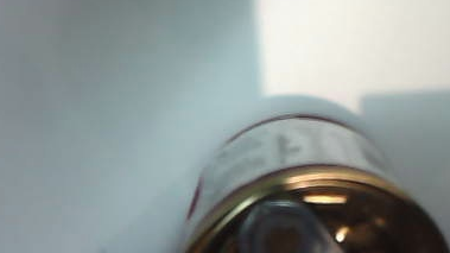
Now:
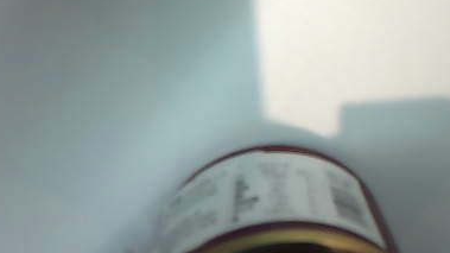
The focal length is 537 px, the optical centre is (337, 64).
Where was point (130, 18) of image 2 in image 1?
[155, 4]
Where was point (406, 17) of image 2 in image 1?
[402, 13]
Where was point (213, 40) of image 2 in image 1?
[228, 27]
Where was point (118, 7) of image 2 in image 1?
out of view
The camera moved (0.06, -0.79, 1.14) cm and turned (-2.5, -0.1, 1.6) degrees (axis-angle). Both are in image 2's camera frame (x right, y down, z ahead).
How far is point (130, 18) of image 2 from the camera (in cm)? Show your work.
Match in image 1: (155, 4)
Lens distortion: small
Corrected for the turn = (155, 4) rotated by (2.5, 0.1, -1.6) degrees = (153, -15)
Parallax in y = -15 - 18 = -33 px
Pixels from centre = -15 - 64 = -79 px
Depth = (focal length × move down - pixels from centre × move ahead) / parallax = (537 × (-0.79) - (-79) × 1.14) / (-33) = (-424.23 - (-90.06)) / (-33) = -334.17 / (-33) = 10.1 cm
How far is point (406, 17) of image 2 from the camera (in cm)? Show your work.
Match in image 1: (402, 13)
Lens distortion: small
Corrected for the turn = (402, 13) rotated by (2.5, 0.1, -1.6) degrees = (402, -13)
Parallax in y = -13 - 17 = -30 px
Pixels from centre = -13 - 64 = -77 px
Depth = (focal length × move down - pixels from centre × move ahead) / parallax = (537 × (-0.79) - (-77) × 1.14) / (-30) = (-424.23 - (-87.78)) / (-30) = -336.45 / (-30) = 11.2 cm
